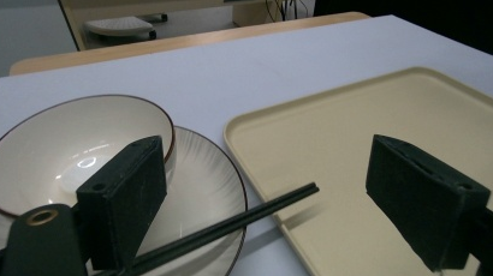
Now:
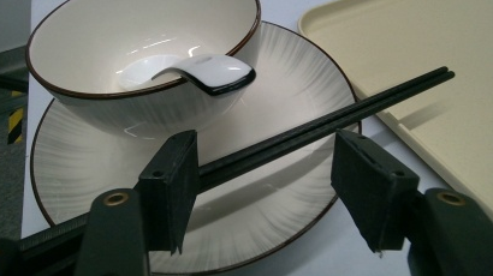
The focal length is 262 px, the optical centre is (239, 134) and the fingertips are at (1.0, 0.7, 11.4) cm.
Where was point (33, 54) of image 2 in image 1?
out of view
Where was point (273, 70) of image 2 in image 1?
[197, 170]
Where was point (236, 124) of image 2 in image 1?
[159, 219]
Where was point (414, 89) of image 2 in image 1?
[290, 200]
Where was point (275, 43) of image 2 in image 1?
[200, 149]
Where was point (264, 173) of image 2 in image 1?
[173, 266]
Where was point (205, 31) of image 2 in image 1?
[132, 138]
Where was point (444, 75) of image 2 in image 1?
[312, 189]
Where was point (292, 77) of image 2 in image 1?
[211, 177]
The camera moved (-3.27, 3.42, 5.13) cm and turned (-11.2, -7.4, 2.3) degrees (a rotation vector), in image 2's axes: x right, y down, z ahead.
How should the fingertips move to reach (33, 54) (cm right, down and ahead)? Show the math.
In image 1: out of view, so can't triangulate
Depth by eye ≈ 12.1 cm
Right of the camera ≈ -9.7 cm
Down from the camera ≈ -3.8 cm
From the fingertips = (right, down, depth) - fingertips = (-9.7, -3.8, 12.1) - (1.0, 0.7, 11.4) = (-10.7, -4.5, 0.7) cm
Between the fingers? no
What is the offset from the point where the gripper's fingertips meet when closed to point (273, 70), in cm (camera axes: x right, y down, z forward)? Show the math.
In image 1: (197, 170)
Lens distortion: small
Without the rotation = (197, 170) rotated by (11.2, 7.4, -2.3) degrees = (232, 119)
Shift in y = 119 - 70 = 49 px
Pixels from centre = 119 - 134 = -15 px
Depth = (focal length * move down - pixels from centre * move ahead) / shift = (262 * 3.42 - (-15) * 5.13) / 49 = (896.04 - (-76.95)) / 49 = 972.99 / 49 = 19.9 cm
Right of the camera = (x - centre x) * depth / focal length = (273 - 239) * 19.9 / 262 = 2.6 cm
Down from the camera = (y - centre y) * depth / focal length = (70 - 134) * 19.9 / 262 = -4.9 cm
From the fingertips = (right, down, depth) - fingertips = (2.6, -4.9, 19.9) - (1.0, 0.7, 11.4) = (1.6, -5.6, 8.5) cm
Between the fingers? no
